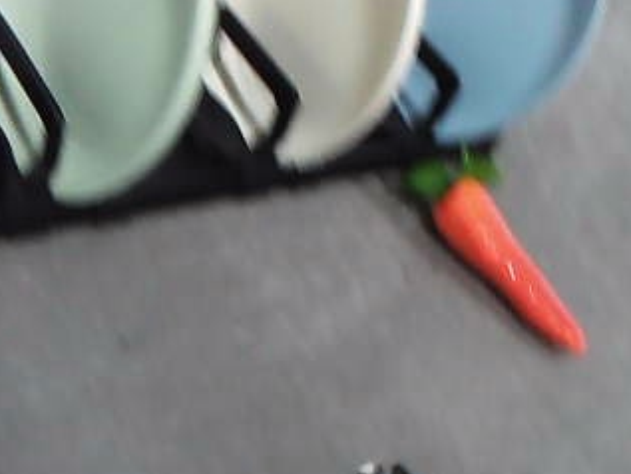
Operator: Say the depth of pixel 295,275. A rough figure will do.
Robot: 22 inches.
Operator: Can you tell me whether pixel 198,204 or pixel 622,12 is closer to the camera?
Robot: Pixel 198,204.
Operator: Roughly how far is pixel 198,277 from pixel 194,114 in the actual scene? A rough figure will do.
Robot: 5 inches.
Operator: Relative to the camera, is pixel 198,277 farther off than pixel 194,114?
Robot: No.
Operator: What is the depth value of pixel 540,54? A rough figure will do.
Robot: 25 inches.
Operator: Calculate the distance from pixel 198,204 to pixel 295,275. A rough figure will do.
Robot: 3 inches.
